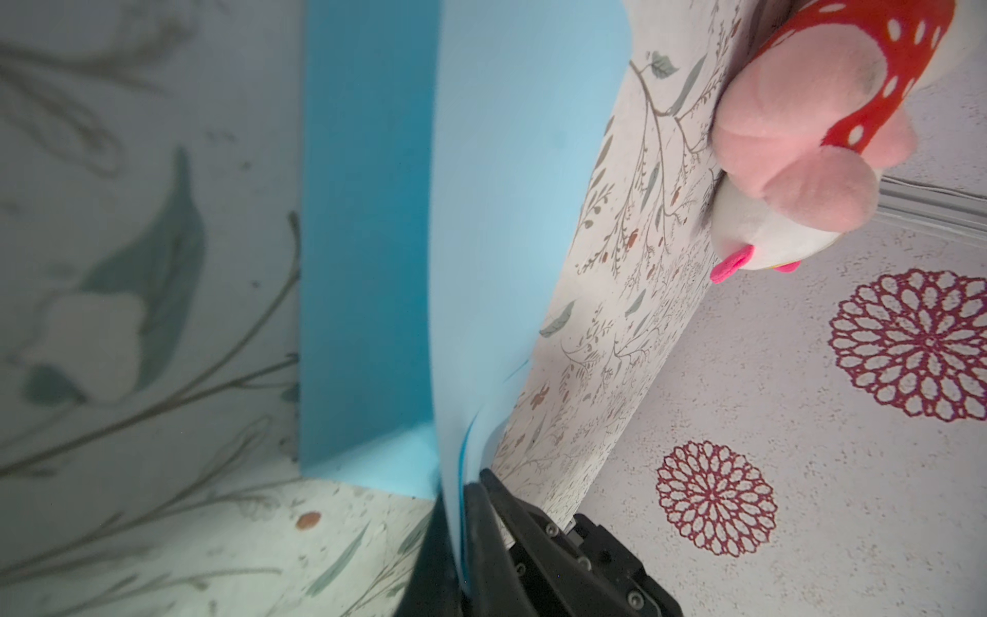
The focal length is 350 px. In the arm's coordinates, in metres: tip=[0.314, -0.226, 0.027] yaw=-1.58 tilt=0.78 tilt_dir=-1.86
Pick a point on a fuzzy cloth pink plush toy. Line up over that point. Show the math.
Fuzzy cloth pink plush toy: pixel (810, 127)
Going straight down, the gripper lands at: (413, 450)
Error right in the image ~ 0.194 m
Error up in the image ~ 0.065 m
Image right, in the arm's axes = (cos(yaw), sin(yaw)) = (cos(-1.58), sin(-1.58)) = (-0.009, -1.000)
Image up, in the arm's axes = (-sin(yaw), cos(yaw)) = (1.000, -0.009)
Move = error right * image right + error up * image up = 0.194 * (-0.009, -1.000) + 0.065 * (1.000, -0.009) = (0.063, -0.195) m
New position = tip + move = (0.314, -0.226) + (0.063, -0.195) = (0.377, -0.421) m
Length of the move = sqrt(0.063**2 + (-0.195)**2) = 0.205 m
Already lined up (within 0.02 m)? 0.205 >= 0.02, so no
